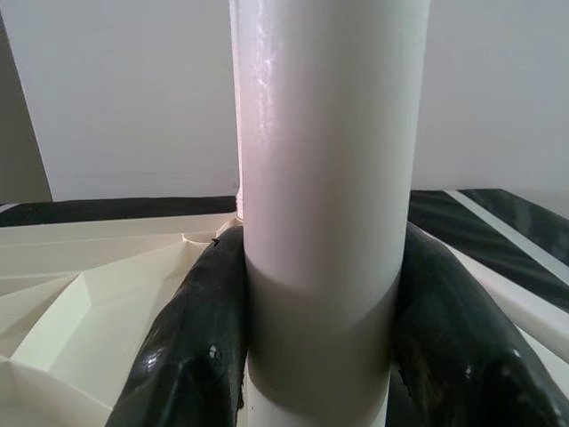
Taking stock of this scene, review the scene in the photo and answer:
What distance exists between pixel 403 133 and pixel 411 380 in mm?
44

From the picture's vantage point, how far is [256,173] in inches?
2.62

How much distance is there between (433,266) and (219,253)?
42 millimetres

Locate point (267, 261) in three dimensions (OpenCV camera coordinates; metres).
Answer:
(-0.004, 0.010, 0.068)

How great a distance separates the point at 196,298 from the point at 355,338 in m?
0.031

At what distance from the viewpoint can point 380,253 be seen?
65 millimetres

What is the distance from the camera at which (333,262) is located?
63 millimetres

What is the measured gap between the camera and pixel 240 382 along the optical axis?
0.064 meters

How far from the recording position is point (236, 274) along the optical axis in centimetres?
7.0

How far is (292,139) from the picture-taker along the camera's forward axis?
6.1 centimetres

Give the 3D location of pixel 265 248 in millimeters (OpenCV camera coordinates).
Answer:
(-4, 7, 68)

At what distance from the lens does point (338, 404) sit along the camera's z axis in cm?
7.3

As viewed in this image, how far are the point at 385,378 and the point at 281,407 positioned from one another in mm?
23

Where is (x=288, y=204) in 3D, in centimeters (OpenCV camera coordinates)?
(0.0, -0.1, 6.3)

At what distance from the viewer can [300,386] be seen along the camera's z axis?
0.073 meters

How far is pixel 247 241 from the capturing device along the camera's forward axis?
0.073 metres
